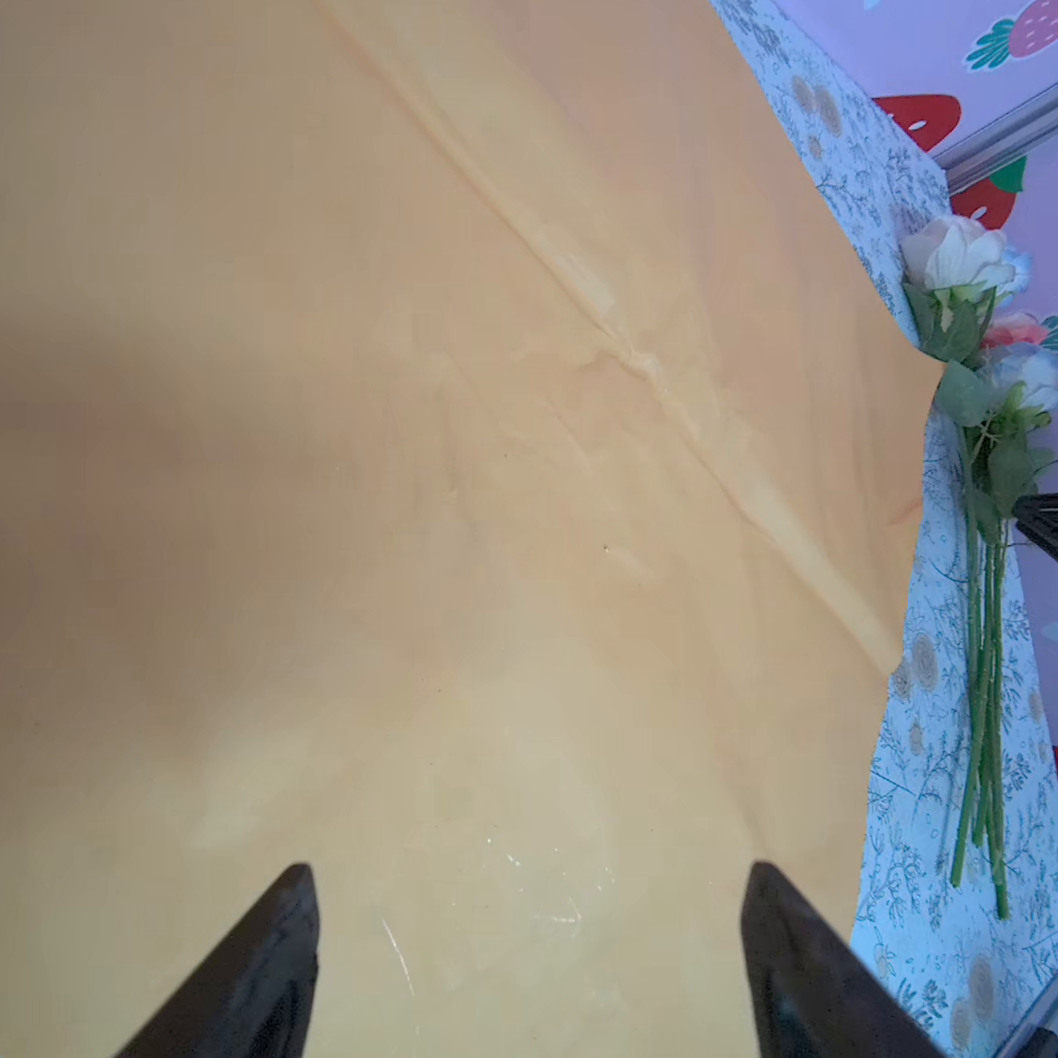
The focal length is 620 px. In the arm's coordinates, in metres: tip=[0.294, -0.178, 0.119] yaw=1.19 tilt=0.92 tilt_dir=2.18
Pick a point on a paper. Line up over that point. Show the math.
Paper: pixel (304, 387)
Going straight down, the gripper lands at: (304, 812)
Offset right in the image ≈ -0.012 m
Offset up in the image ≈ 0.121 m
Image right, in the arm's axes = (cos(yaw), sin(yaw)) = (cos(1.19), sin(1.19)) = (0.372, 0.928)
Image up, in the arm's axes = (-sin(yaw), cos(yaw)) = (-0.928, 0.372)
Move = offset right * image right + offset up * image up = -0.012 * (0.372, 0.928) + 0.121 * (-0.928, 0.372) = (-0.117, 0.034) m
Target = tip + move = (0.294, -0.178) + (-0.117, 0.034) = (0.177, -0.144) m
Distance to move = sqrt((-0.117)^2 + 0.034^2) = 0.122 m
Lined up before the move (within 0.02 m)? 0.122 >= 0.02, so no
